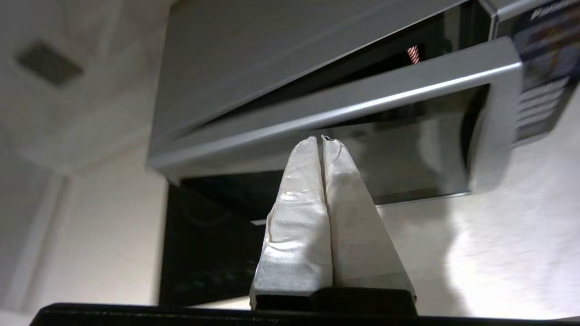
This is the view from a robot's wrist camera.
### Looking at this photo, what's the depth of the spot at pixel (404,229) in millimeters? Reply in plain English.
Around 451 mm.

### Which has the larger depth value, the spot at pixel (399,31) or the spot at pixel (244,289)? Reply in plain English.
The spot at pixel (244,289), by depth.

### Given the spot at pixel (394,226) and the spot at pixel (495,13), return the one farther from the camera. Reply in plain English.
The spot at pixel (394,226) is more distant.

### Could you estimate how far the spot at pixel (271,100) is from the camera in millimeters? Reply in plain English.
That's 294 mm.

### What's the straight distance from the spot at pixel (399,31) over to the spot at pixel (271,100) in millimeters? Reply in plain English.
They're about 132 mm apart.

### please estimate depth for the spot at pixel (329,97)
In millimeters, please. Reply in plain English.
259 mm.

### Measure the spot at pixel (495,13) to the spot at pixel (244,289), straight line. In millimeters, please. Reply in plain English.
About 512 mm apart.

